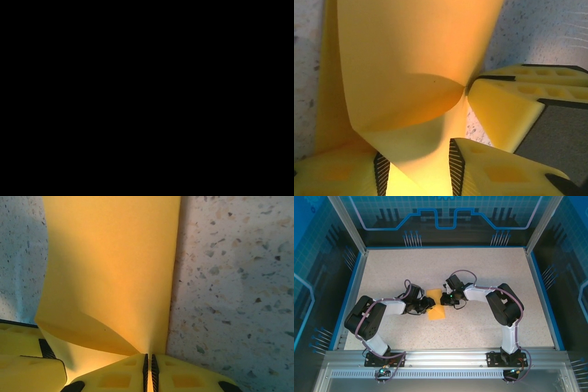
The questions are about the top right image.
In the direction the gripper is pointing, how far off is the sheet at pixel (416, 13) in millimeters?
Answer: 18 mm
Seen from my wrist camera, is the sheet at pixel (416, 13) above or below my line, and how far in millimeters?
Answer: up by 51 mm
